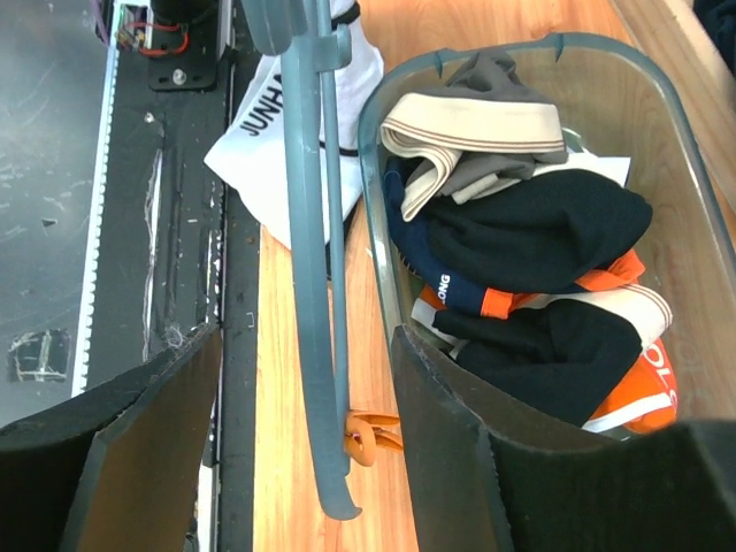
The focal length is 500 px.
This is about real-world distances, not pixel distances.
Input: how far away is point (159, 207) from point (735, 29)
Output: approximately 20.6 in
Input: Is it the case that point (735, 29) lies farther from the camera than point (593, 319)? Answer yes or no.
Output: yes
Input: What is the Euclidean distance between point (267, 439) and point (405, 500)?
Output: approximately 4.9 in
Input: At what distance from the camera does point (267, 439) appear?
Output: approximately 16.3 in
